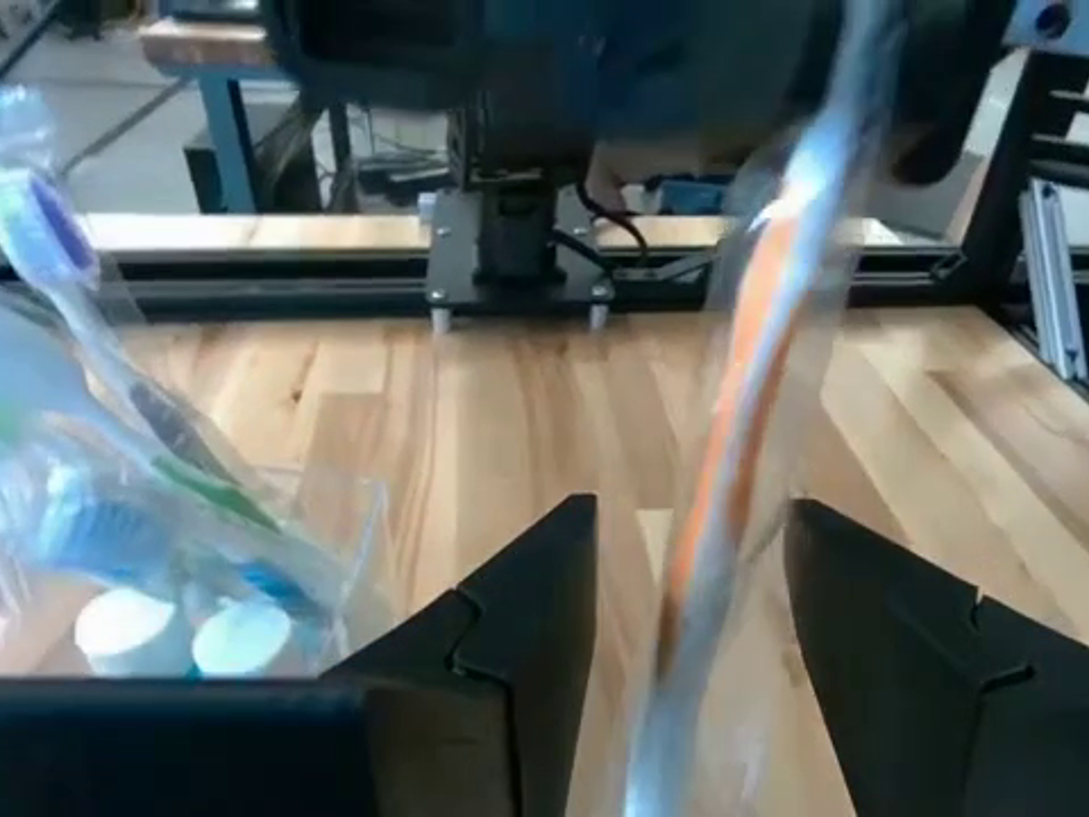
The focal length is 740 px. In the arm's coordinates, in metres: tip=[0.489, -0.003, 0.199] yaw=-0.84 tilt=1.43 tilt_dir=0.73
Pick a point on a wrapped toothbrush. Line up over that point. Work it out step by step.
Wrapped toothbrush: at (752, 409)
Going straight down, the gripper lands at: (699, 543)
Offset right in the picture ≈ 0.002 m
Offset up in the picture ≈ -0.014 m (measured in the arm's xy plane; from this camera angle, the point appears above the landing spot)
Picture right, in the arm's axes = (cos(yaw), sin(yaw)) = (cos(-0.84), sin(-0.84)) = (0.667, -0.745)
Picture up, in the arm's axes = (-sin(yaw), cos(yaw)) = (0.745, 0.667)
Move = offset right × picture right + offset up × picture up = 0.002 × (0.667, -0.745) + (-0.014) × (0.745, 0.667) = (-0.009, -0.011) m
New position = tip + move = (0.489, -0.003) + (-0.009, -0.011) = (0.480, -0.014) m
Length of the move = √((-0.009)² + (-0.011)²) = 0.014 m
Already lined up (within 0.02 m)? 0.014 < 0.02, so yes
